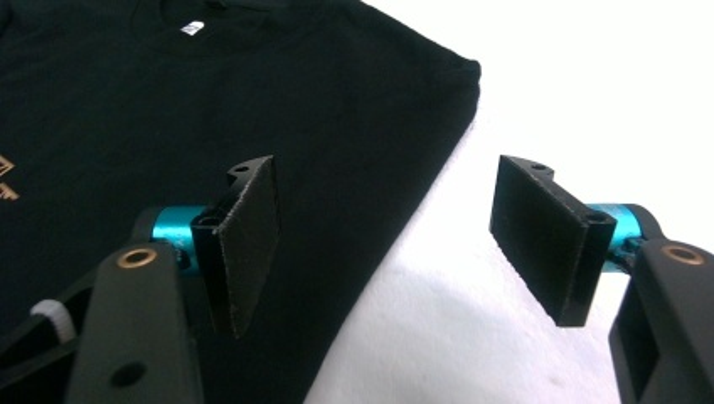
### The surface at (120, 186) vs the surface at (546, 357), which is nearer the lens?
The surface at (546, 357) is the nearer one.

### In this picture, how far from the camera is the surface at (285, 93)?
Somewhere near 0.209 m.

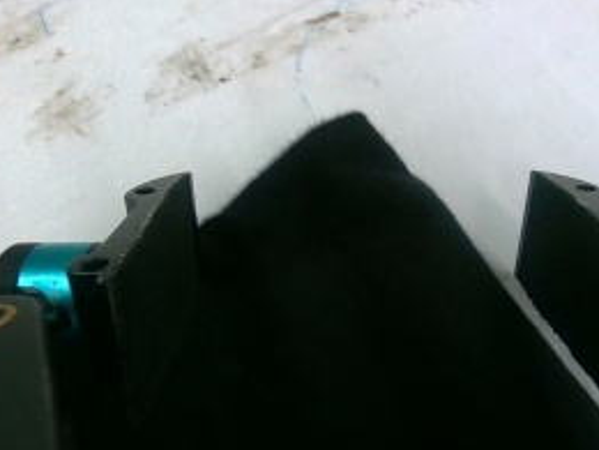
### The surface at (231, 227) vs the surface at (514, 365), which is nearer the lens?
The surface at (514, 365) is the nearer one.

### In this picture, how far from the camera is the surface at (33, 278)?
Somewhere near 0.075 m.

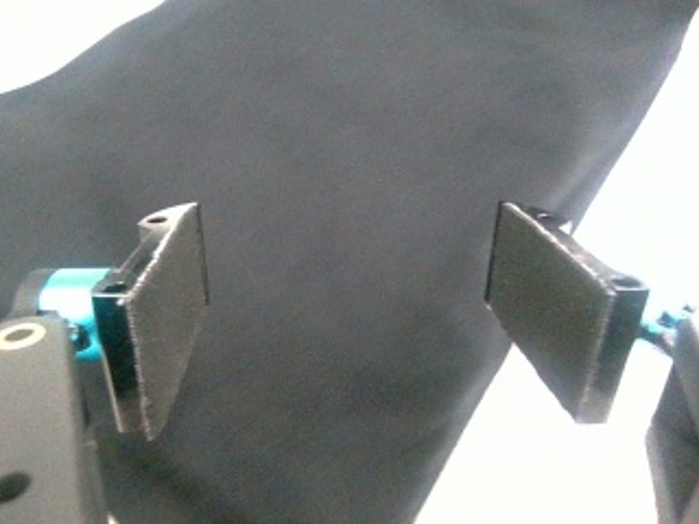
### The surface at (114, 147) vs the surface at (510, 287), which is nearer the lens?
The surface at (510, 287) is the nearer one.

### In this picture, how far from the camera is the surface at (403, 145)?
Somewhere near 0.229 m.

